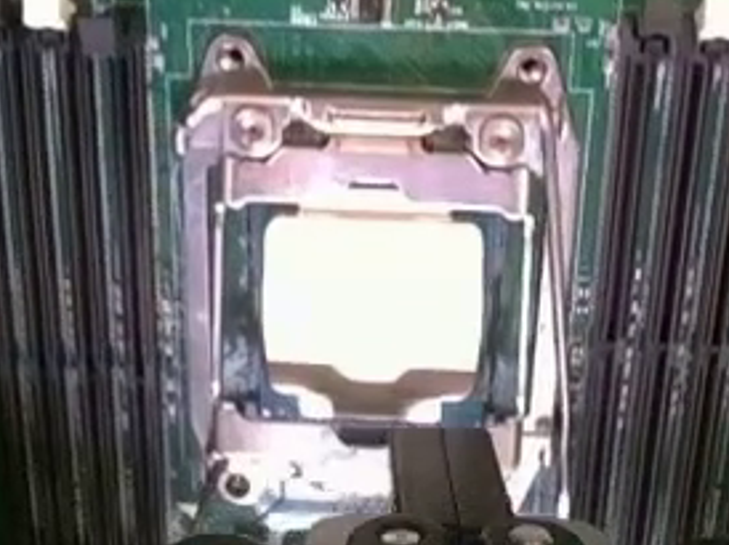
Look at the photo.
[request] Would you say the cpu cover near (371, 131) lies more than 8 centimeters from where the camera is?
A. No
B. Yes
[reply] B. Yes
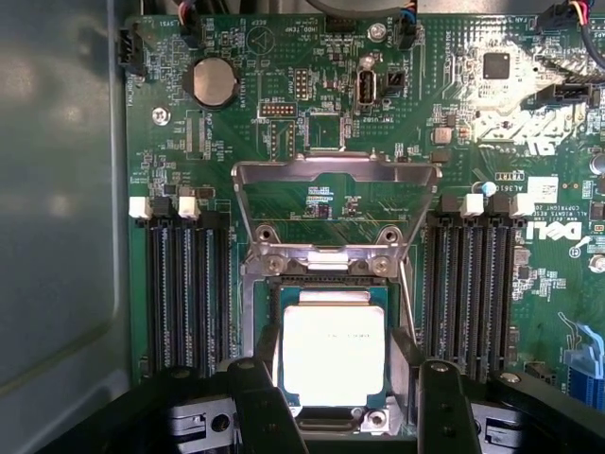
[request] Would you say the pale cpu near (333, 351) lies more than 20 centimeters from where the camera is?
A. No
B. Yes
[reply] A. No
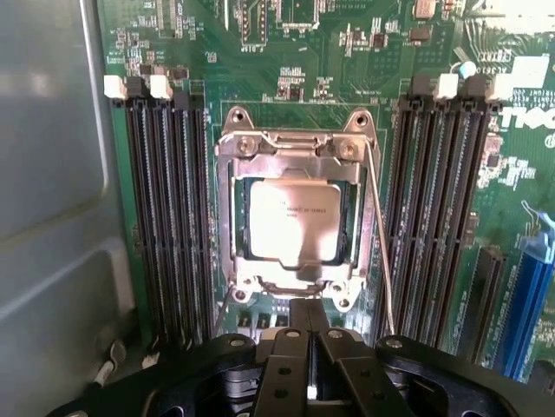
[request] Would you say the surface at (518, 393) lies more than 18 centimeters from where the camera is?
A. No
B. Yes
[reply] A. No
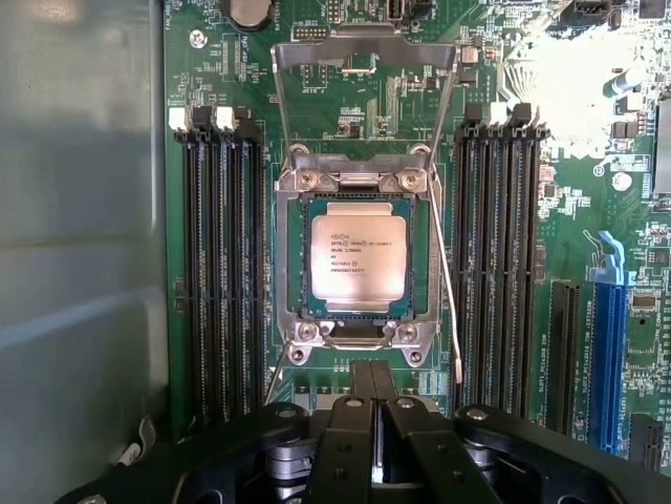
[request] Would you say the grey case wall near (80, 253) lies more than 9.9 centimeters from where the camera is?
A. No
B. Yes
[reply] B. Yes
